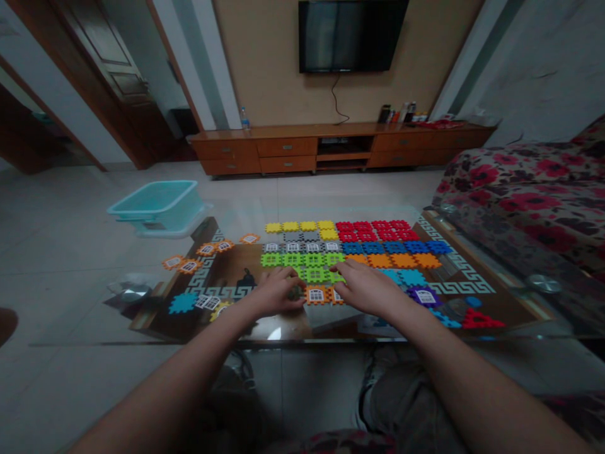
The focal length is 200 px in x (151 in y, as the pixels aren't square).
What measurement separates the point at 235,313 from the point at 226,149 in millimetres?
1796

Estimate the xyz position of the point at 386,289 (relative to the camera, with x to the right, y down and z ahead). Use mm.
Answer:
(119, 116, 279)

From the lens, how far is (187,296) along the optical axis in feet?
1.429

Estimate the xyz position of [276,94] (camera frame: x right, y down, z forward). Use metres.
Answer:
(-0.219, -1.497, 1.653)

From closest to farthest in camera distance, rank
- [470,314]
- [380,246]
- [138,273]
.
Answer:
[470,314] → [380,246] → [138,273]

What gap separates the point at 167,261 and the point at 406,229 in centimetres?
71.2

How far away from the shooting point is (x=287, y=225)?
0.637 metres

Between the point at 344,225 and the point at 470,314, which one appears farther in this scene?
the point at 344,225

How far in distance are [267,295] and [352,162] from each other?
1919 mm

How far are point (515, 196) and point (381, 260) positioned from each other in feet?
2.684

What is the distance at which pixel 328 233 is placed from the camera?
0.598 metres

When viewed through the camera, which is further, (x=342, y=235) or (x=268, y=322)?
(x=268, y=322)

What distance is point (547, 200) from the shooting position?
2.582 ft

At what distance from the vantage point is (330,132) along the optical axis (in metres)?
1.870

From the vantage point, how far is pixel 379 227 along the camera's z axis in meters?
0.630

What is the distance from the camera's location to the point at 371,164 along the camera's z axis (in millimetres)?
1808

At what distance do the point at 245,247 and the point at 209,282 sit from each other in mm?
281

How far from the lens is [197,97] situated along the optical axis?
157.4 cm

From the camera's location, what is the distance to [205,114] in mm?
1668

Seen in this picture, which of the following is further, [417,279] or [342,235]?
[342,235]

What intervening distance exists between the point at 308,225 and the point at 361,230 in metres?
0.165

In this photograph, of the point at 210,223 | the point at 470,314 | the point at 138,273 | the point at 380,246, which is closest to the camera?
the point at 470,314

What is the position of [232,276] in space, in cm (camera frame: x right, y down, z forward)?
(-29.8, 28.2, 83.1)
